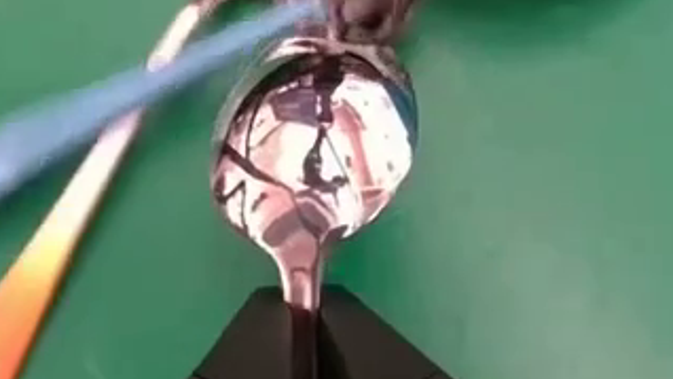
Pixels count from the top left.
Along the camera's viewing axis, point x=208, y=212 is 14.7 cm out.
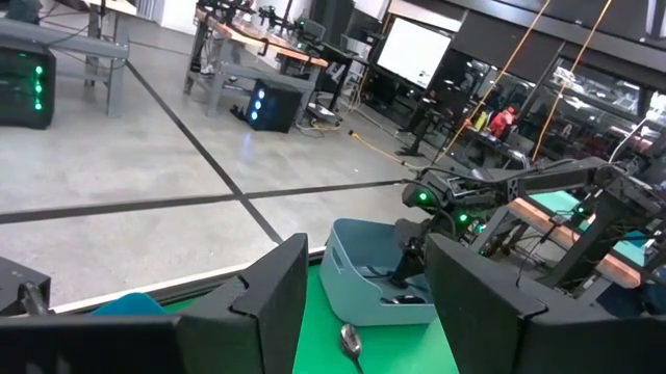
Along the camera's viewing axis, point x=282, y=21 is 350.0 cm out.
